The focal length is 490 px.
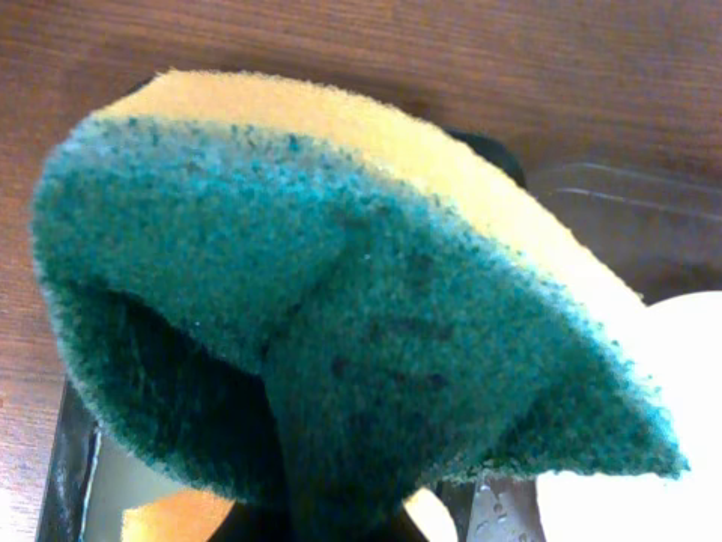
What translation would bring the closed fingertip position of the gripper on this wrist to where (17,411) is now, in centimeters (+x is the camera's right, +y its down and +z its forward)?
(-16.8, 3.8, 14.1)

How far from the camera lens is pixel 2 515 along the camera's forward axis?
0.765 ft

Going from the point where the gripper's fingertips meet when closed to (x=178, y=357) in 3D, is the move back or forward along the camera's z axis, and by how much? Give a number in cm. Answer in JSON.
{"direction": "back", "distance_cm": 2.2}

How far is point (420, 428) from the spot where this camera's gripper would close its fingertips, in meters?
0.035

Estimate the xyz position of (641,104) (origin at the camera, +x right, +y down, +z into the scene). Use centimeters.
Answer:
(15.6, -9.3, 28.4)

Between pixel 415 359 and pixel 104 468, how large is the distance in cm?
23.6

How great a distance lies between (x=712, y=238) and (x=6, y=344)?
1.255ft

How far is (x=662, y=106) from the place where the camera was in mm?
285

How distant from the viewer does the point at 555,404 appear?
62 millimetres

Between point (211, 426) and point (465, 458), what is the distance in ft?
0.130

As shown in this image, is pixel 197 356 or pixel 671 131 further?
pixel 671 131

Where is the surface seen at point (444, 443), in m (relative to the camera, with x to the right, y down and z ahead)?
(0.011, 0.024, 0.068)

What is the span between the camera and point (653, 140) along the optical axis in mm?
284

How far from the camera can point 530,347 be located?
0.058 m

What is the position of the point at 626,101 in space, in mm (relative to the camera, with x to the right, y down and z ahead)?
(147, -94, 283)

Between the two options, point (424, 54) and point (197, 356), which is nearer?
point (197, 356)

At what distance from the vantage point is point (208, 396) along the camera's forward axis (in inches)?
3.03

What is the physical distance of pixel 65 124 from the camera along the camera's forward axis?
9.58 inches

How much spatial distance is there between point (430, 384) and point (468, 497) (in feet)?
0.731

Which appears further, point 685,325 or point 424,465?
point 685,325

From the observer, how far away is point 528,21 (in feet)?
0.909

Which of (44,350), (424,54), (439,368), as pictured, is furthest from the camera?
(424,54)

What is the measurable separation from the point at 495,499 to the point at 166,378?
9.44 inches

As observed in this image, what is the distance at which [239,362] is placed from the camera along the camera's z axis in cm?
7.7

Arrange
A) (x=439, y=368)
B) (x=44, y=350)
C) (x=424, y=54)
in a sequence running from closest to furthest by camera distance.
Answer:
(x=439, y=368) → (x=44, y=350) → (x=424, y=54)

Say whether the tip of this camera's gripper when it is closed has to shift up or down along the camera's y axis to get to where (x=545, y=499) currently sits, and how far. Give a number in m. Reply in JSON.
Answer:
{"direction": "down", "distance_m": 0.086}
